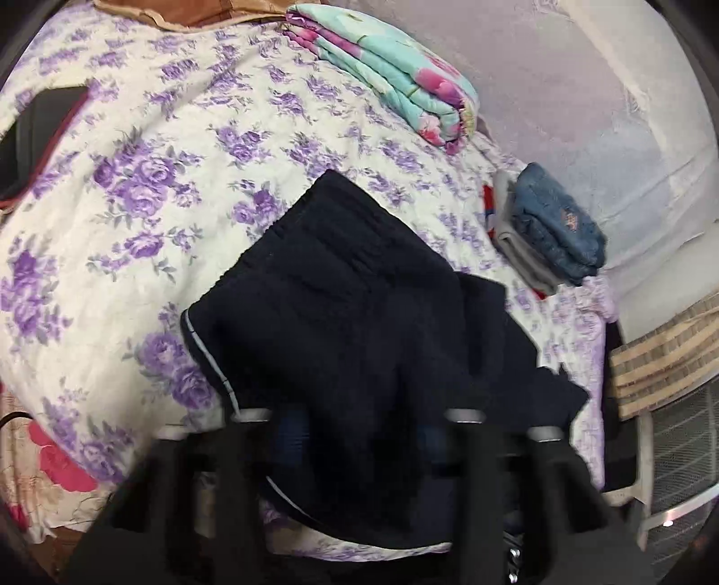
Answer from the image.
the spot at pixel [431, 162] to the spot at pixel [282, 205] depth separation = 194 mm
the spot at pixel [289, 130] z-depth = 222 mm
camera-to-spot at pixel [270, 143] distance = 200 mm
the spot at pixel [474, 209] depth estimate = 452 mm
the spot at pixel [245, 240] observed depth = 153 mm
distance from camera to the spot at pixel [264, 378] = 111 mm
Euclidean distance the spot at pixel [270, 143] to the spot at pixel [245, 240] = 108 mm
